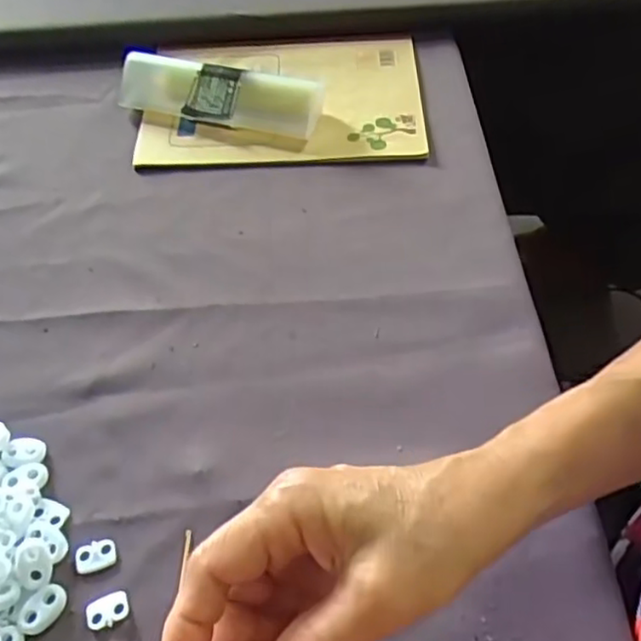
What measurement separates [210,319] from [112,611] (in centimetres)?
16.1

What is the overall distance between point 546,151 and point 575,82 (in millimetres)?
101

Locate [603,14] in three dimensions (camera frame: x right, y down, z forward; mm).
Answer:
(229, -248, 540)

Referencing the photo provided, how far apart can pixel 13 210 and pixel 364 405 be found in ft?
0.93

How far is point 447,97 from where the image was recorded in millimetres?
504

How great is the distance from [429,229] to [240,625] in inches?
10.66

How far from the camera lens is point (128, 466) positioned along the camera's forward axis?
0.35m

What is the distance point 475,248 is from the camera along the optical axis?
421mm

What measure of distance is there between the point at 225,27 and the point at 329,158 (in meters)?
0.18

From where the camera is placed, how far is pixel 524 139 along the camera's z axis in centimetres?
65.9

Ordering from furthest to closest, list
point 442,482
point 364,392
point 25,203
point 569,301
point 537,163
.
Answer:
point 569,301 → point 537,163 → point 25,203 → point 364,392 → point 442,482

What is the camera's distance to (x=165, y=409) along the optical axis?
369mm

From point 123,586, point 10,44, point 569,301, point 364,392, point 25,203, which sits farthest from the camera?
point 569,301

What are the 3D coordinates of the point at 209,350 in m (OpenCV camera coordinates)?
(-0.063, 0.017, 0.387)

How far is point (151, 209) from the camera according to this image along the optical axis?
45.4 cm

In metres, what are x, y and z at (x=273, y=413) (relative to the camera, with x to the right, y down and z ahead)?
(-0.025, 0.049, 0.363)

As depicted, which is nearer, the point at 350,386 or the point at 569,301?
the point at 350,386

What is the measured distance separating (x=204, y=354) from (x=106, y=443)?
0.230ft

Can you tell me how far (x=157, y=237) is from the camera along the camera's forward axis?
17.37 inches

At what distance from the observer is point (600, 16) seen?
0.54 meters

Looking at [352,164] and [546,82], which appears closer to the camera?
[352,164]

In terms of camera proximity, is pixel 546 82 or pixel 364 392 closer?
pixel 364 392

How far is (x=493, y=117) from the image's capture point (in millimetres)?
626
